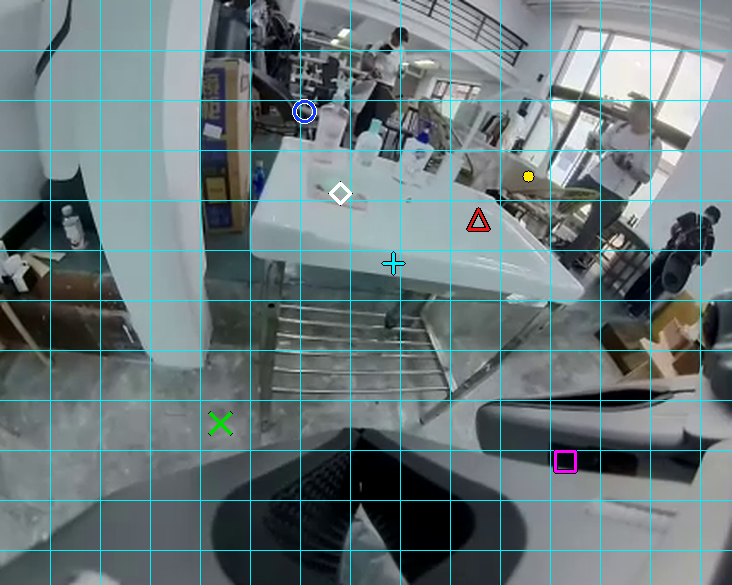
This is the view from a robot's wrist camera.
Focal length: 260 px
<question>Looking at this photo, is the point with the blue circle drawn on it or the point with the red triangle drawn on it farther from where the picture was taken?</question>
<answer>Between the point with the blue circle drawn on it and the point with the red triangle drawn on it, the object deeper in the scene is the point with the blue circle drawn on it.</answer>
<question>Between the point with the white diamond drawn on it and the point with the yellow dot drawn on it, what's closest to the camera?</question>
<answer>Between the point with the white diamond drawn on it and the point with the yellow dot drawn on it, the one that comes first in depth is the point with the white diamond drawn on it.</answer>
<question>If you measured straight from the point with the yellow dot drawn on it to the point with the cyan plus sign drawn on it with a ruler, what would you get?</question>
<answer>The segment joining the point with the yellow dot drawn on it and the point with the cyan plus sign drawn on it has a length of 59.9 in.</answer>
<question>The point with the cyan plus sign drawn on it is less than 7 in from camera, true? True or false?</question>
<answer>false</answer>
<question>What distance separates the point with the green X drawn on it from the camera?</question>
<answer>The estimated depth of the point with the green X drawn on it from the camera is 30.5 in.</answer>
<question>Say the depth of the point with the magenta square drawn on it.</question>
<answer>The picture puts the point with the magenta square drawn on it at a depth of 2.9 in.</answer>
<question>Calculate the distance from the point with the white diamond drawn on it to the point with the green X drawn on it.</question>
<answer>Measured in 3D, the distance from the point with the white diamond drawn on it to the point with the green X drawn on it is 33.7 in.</answer>
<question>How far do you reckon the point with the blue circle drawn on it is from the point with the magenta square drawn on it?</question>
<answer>A string stretched from the point with the blue circle drawn on it to the point with the magenta square drawn on it would measure 84.4 in.</answer>
